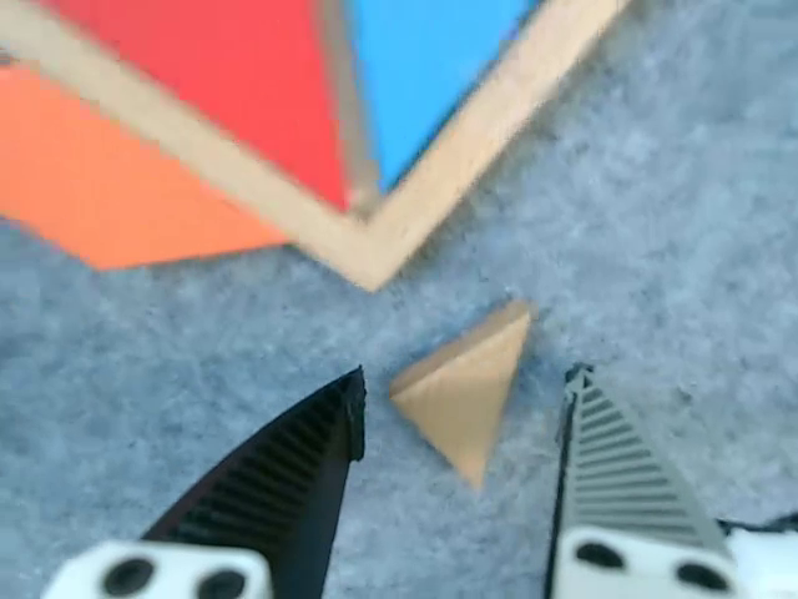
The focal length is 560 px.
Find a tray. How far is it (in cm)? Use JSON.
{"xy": [375, 243], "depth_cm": 10.0}
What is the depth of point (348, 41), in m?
0.085
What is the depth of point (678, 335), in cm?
12.1
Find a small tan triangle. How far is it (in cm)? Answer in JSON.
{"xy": [464, 397], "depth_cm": 11.8}
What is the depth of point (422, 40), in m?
0.085
